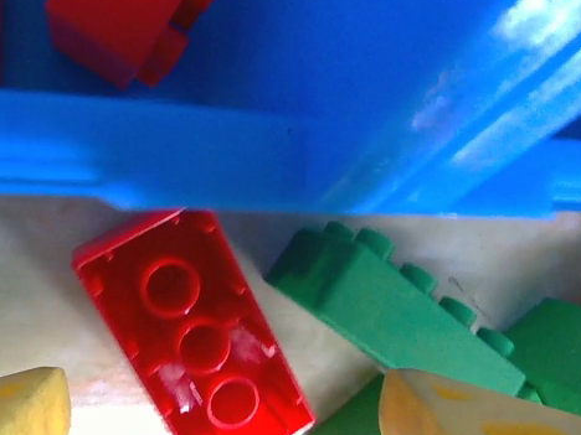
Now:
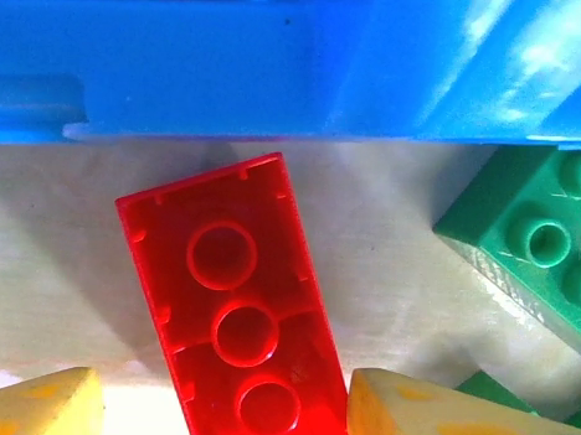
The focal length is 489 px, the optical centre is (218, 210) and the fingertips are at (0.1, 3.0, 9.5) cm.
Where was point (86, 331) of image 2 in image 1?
[52, 356]
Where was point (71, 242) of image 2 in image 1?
[42, 276]
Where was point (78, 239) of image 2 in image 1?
[49, 273]
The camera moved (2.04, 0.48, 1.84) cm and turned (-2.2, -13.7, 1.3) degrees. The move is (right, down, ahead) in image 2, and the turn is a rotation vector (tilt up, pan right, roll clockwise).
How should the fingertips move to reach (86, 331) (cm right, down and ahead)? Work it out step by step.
Same point in image 1: (52, 356)
Lens distortion: small
Without the rotation = (52, 356) rotated by (2.2, 13.7, -1.3) degrees = (179, 331)
Parallax in x = 179 - 86 = 93 px
Pixels from centre = 179 - 218 = -39 px
Depth = (focal length × move right - pixels from centre × move ahead) / parallax = (489 × 2.04 - (-39) × 1.84) / 93 = (997.56 - (-71.76)) / 93 = 1069.32 / 93 = 11.5 cm
Right of the camera = (x - centre x) × depth / focal length = (86 - 218) × 11.5 / 489 = -3.1 cm
Down from the camera = (y - centre y) × depth / focal length = (331 - 210) × 11.5 / 489 = 2.8 cm
Offset = (right, down, depth) - fingertips = (-3.1, 2.8, 11.5) - (0.1, 3.0, 9.5) = (-3.2, -0.2, 2.0) cm
Would the fingertips close on that exact spot? no
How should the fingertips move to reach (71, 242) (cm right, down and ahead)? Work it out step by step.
Same point in image 1: (42, 276)
Lens distortion: small
Without the rotation = (42, 276) rotated by (2.2, 13.7, -1.3) degrees = (167, 256)
Parallax in x = 167 - 71 = 96 px
Pixels from centre = 167 - 218 = -51 px
Depth = (focal length × move right - pixels from centre × move ahead) / parallax = (489 × 2.04 - (-51) × 1.84) / 96 = (997.56 - (-93.84)) / 96 = 1091.4 / 96 = 11.4 cm
Right of the camera = (x - centre x) × depth / focal length = (71 - 218) × 11.4 / 489 = -3.4 cm
Down from the camera = (y - centre y) × depth / focal length = (242 - 210) × 11.4 / 489 = 0.7 cm
Offset = (right, down, depth) - fingertips = (-3.4, 0.7, 11.4) - (0.1, 3.0, 9.5) = (-3.5, -2.3, 1.9) cm
Would the fingertips close on that exact spot? no
